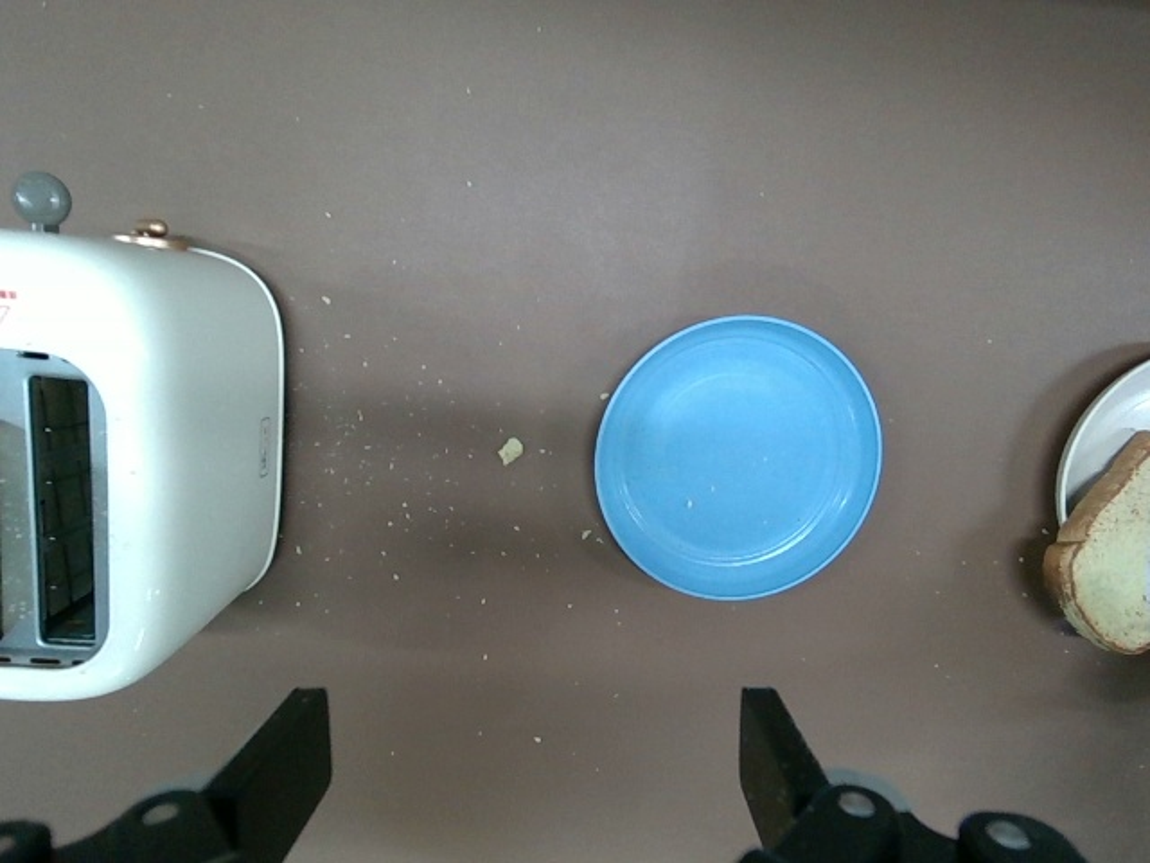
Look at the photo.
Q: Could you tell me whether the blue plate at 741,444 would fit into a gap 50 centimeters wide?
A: Yes.
